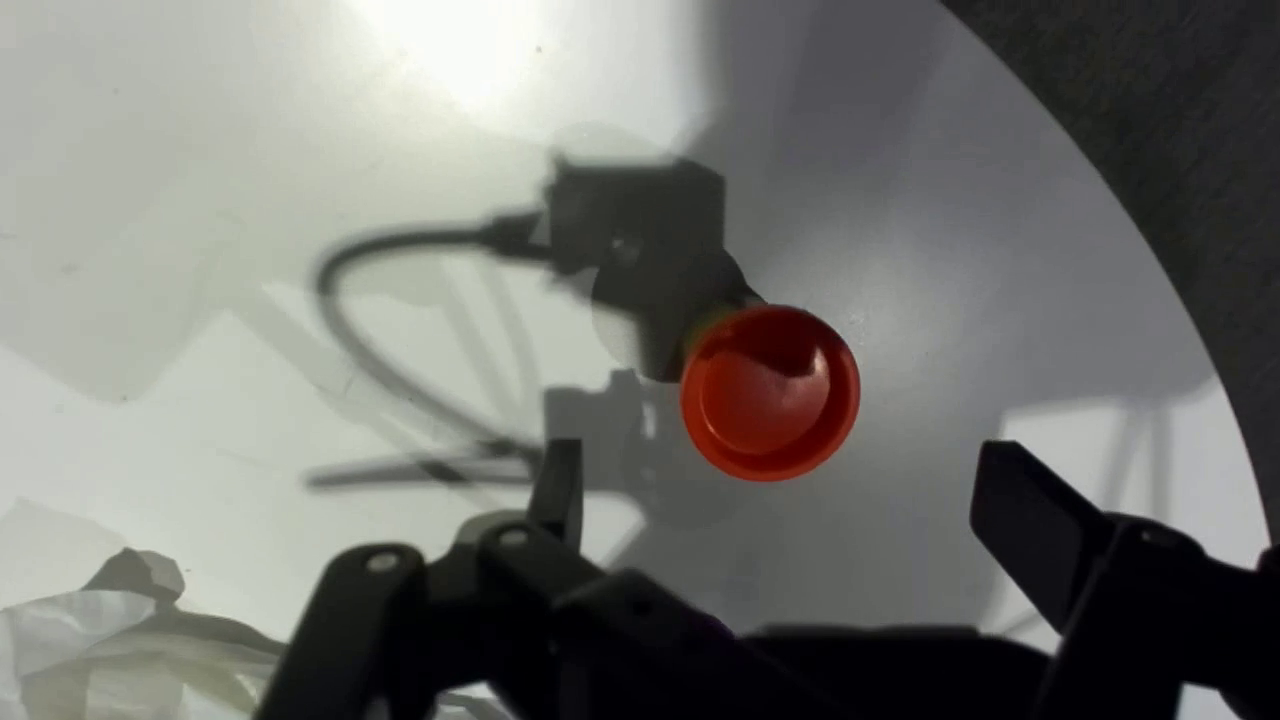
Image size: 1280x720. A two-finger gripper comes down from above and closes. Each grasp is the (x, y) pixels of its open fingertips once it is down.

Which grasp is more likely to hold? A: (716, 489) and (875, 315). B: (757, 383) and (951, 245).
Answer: A

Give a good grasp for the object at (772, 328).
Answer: [[655, 431], [845, 299]]

